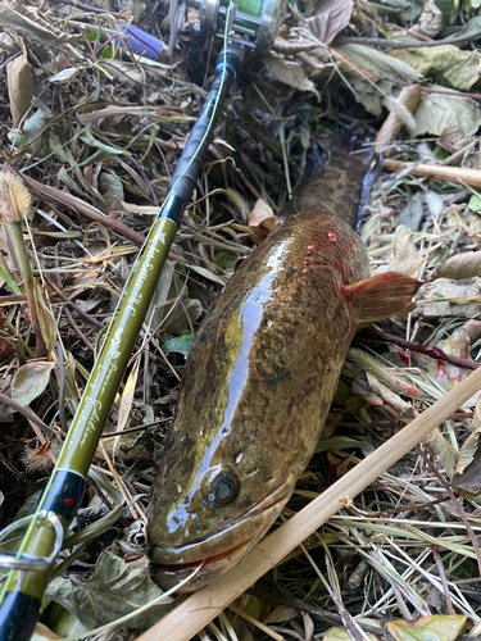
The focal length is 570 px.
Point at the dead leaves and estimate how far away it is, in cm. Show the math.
Pixel: (19, 87)
Edge pixels: (17, 126), (22, 51)
Size in pixels = √((22 - 17)² + (126 - 51)²) = 75 px
Physical size ≈ 4.5 cm
Depth = focal length × physical size / size in pixels = 570 × 4.5 / 75 = 34.2 cm
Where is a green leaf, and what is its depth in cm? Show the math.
Pixel: (110, 594)
Edge pixels: (45, 592), (172, 600)
Size in pixels = √((172 - 45)² + (600 - 592)²) = 127 px
Physical size ≈ 5.3 cm
Depth = focal length × physical size / size in pixels = 570 × 5.3 / 127 = 23.8 cm
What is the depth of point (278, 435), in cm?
27.4
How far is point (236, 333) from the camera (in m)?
0.294
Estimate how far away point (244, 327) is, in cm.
29.5
